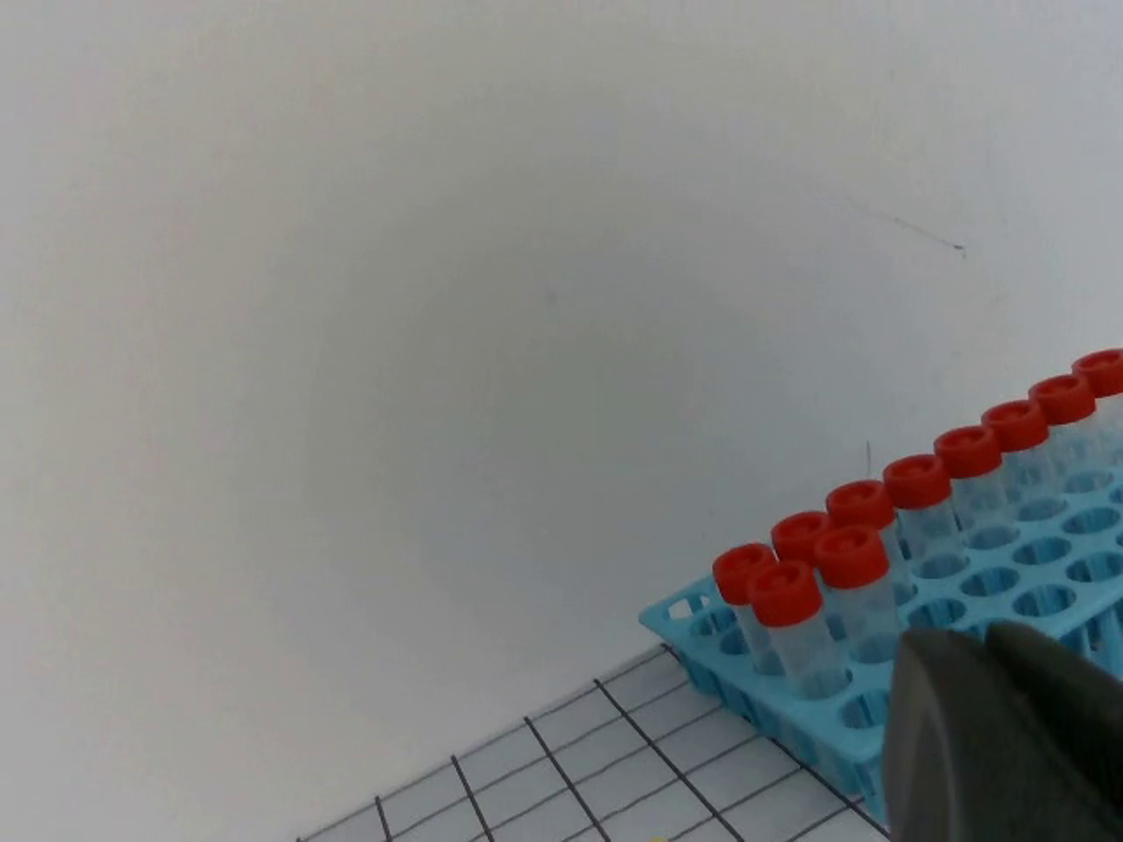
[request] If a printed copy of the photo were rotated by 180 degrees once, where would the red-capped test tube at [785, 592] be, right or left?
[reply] Left
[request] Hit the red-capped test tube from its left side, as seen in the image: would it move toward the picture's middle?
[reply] No
